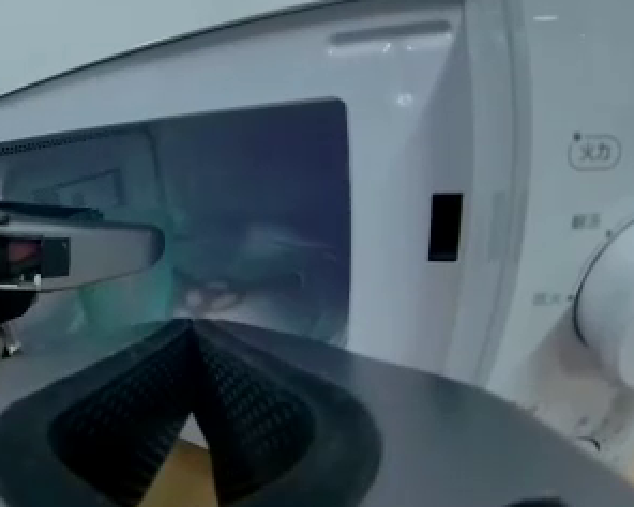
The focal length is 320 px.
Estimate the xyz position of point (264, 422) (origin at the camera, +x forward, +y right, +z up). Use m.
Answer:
(0.090, -0.012, -0.047)

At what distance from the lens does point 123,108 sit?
10.9 cm

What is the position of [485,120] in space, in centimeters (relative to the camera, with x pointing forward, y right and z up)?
(8.5, 4.7, 3.2)

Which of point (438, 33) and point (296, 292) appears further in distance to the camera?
point (296, 292)

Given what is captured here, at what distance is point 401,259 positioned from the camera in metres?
0.118

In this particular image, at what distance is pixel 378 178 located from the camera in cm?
10.7

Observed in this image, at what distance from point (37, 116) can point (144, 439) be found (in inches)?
6.48

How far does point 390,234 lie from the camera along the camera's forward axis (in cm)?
11.5

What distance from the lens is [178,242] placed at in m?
0.412

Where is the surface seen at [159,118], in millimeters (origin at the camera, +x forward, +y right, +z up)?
(110, -61, 52)

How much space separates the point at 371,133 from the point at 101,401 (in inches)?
4.22

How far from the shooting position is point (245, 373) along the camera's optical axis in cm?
9.3

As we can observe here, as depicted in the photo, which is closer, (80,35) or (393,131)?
(393,131)

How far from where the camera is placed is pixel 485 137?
8.7 centimetres

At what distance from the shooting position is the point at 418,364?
133 millimetres

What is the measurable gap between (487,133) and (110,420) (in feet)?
0.405

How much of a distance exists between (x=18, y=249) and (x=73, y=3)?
1.233m

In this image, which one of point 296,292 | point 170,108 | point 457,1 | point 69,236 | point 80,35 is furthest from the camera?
point 80,35

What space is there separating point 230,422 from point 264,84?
110 mm

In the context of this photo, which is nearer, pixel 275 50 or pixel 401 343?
pixel 275 50

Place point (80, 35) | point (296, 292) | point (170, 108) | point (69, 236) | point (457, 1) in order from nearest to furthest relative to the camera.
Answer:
point (457, 1) → point (170, 108) → point (69, 236) → point (296, 292) → point (80, 35)

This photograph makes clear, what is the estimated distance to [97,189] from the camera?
32.4 centimetres

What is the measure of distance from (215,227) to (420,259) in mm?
366
